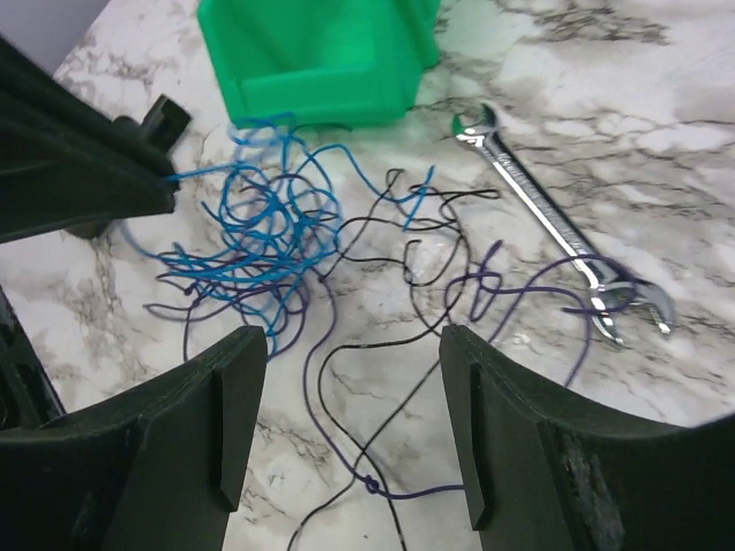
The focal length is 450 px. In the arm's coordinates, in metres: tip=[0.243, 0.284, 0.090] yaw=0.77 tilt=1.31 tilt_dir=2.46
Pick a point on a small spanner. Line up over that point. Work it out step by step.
Small spanner: pixel (613, 289)
Spot straight below the gripper: (422, 378)
Error right in the image ≈ 0.087 m
Error up in the image ≈ 0.028 m
Image right, in the arm's axes = (cos(yaw), sin(yaw)) = (cos(0.77), sin(0.77)) = (0.718, 0.696)
Image up, in the arm's axes = (-sin(yaw), cos(yaw)) = (-0.696, 0.718)
Move = error right × image right + error up × image up = 0.087 × (0.718, 0.696) + 0.028 × (-0.696, 0.718) = (0.043, 0.081) m
Target = tip + move = (0.243, 0.284) + (0.043, 0.081) = (0.286, 0.365) m
Distance to move = √(0.043² + 0.081²) = 0.092 m
Already lined up (within 0.02 m)? 0.092 ≥ 0.02, so no
